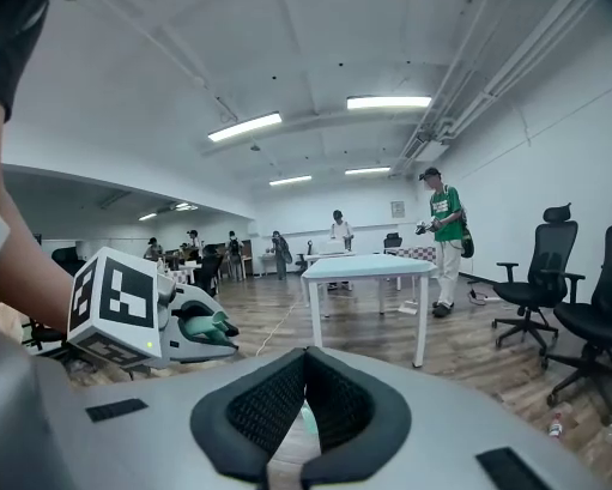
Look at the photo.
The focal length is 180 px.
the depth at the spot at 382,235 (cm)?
587.2 centimeters

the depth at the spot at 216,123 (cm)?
316.7 centimeters

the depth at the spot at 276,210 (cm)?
629.2 centimeters

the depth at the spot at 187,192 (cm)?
350.7 centimeters

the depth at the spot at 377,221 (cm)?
587.5 centimeters

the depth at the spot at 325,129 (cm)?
375.1 centimeters

